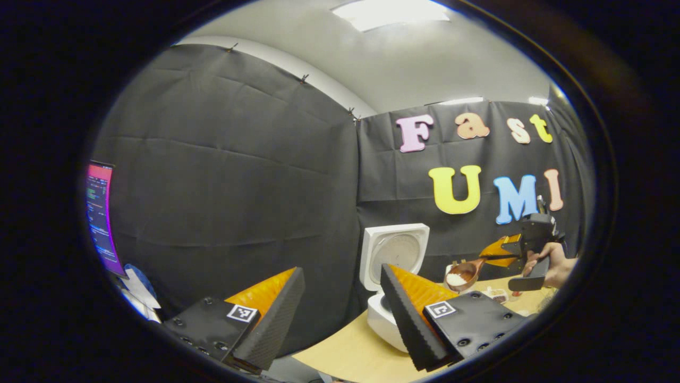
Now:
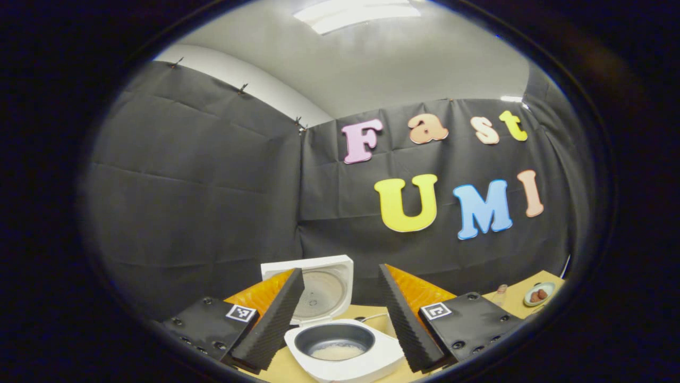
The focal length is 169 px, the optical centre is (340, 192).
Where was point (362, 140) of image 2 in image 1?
[415, 132]
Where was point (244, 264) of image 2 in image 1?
[311, 241]
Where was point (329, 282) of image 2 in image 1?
[410, 244]
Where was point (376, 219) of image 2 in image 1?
[429, 202]
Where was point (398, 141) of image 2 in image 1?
[447, 135]
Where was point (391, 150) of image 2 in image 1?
[442, 142]
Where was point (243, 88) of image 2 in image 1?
[304, 78]
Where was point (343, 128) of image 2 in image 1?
[397, 121]
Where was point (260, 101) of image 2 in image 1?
[320, 91]
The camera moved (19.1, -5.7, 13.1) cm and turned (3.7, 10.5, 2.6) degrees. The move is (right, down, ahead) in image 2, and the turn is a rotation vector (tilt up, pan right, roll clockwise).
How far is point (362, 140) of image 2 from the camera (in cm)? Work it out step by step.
In image 1: (415, 132)
Lens distortion: too large to triangulate
Depth ~ 116.3 cm
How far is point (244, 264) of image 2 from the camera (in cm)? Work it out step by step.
In image 1: (311, 241)
Lens distortion: too large to triangulate
Depth ~ 72.5 cm
